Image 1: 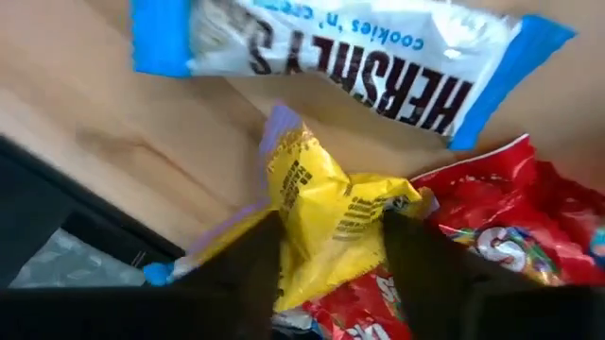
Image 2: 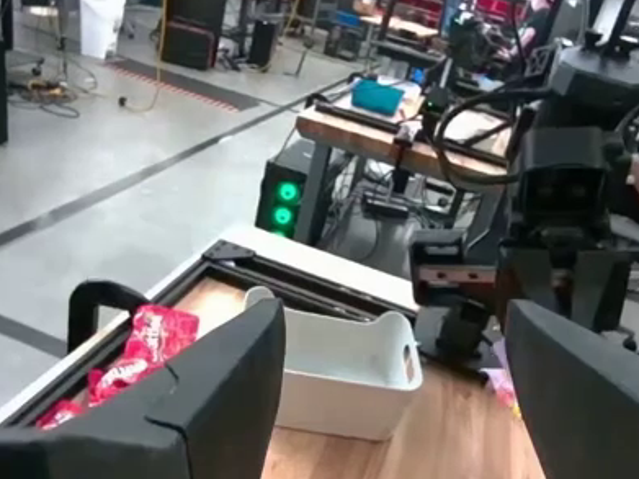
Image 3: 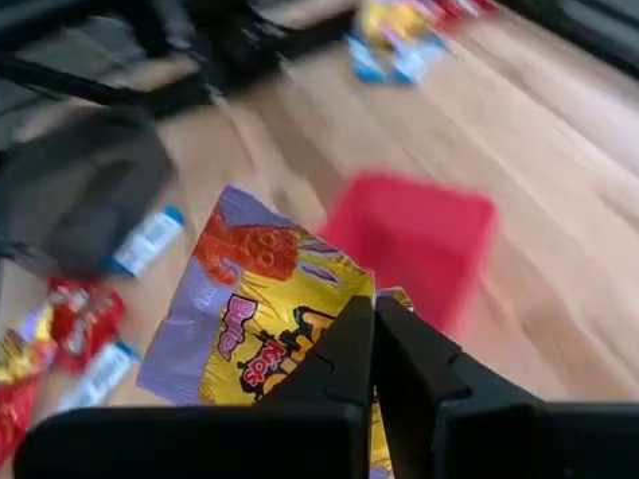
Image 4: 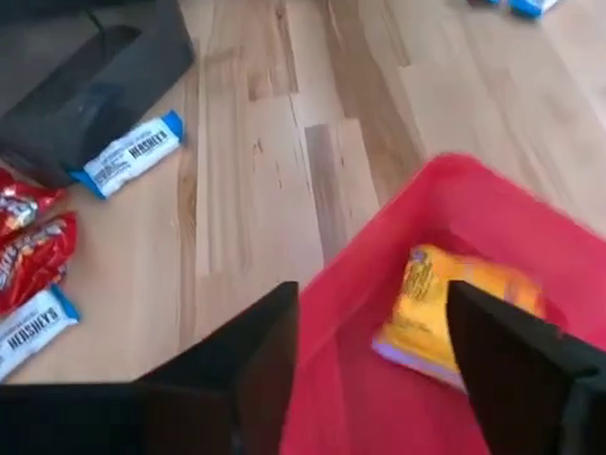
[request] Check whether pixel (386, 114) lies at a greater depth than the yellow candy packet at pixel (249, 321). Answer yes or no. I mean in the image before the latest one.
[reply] Yes
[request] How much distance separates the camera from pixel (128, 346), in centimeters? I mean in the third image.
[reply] Approx. 40.4 cm
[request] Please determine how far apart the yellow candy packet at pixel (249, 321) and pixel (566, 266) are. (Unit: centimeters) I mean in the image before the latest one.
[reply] Approx. 31.6 cm
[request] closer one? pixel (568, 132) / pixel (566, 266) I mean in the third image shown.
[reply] Pixel (566, 266)
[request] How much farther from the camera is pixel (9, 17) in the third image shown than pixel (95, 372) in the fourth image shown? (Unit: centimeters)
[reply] 59.0 cm
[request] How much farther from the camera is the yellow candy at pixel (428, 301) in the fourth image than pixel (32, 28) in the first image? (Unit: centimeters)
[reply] 11.0 cm
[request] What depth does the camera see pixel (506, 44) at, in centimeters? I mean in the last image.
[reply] Approx. 33.9 cm
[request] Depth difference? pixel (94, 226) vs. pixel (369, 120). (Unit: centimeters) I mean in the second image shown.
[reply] Approx. 70.3 cm
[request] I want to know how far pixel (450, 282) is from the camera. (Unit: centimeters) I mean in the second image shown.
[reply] Approx. 34.4 cm
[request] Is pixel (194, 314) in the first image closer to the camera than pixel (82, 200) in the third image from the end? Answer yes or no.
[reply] Yes
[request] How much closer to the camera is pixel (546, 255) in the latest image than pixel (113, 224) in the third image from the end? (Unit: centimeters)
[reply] 233.2 cm
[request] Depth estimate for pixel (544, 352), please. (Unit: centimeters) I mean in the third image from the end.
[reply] Approx. 8.6 cm
